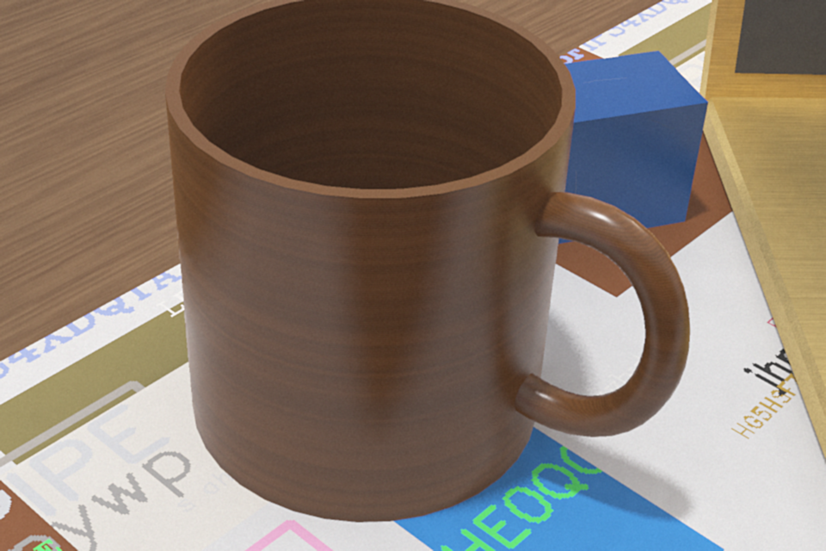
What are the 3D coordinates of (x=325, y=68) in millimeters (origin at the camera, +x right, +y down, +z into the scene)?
(-22, -53, 344)

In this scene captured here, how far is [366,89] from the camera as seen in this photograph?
0.350 meters

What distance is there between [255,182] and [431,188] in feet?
0.115

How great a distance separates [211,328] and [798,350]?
16.0 centimetres

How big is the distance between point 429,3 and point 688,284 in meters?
0.124

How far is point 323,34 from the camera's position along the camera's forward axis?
33.8 cm

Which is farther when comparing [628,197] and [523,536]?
[628,197]

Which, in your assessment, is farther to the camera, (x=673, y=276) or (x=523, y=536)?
(x=523, y=536)

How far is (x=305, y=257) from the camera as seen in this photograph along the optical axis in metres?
0.276

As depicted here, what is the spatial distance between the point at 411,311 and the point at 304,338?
24 millimetres

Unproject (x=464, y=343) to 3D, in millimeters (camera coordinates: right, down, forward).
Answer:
(11, 15, 295)

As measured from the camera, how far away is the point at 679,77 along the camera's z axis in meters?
0.410

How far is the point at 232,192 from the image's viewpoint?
275 mm

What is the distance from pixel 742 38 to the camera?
1.490 ft

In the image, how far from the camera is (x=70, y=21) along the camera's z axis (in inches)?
83.23

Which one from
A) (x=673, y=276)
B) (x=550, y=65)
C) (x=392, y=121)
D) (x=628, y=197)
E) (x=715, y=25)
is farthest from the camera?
(x=715, y=25)

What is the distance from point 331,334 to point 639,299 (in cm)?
6.6

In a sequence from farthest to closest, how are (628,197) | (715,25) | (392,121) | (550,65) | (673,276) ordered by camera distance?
(715,25)
(628,197)
(392,121)
(550,65)
(673,276)

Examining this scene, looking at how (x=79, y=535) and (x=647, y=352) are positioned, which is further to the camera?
(x=79, y=535)

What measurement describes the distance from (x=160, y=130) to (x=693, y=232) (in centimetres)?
153.1

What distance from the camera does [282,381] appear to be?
0.300 metres

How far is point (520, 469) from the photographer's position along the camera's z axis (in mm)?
338

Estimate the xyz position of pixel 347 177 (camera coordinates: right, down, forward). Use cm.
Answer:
(-1.8, -2.6, 36.7)
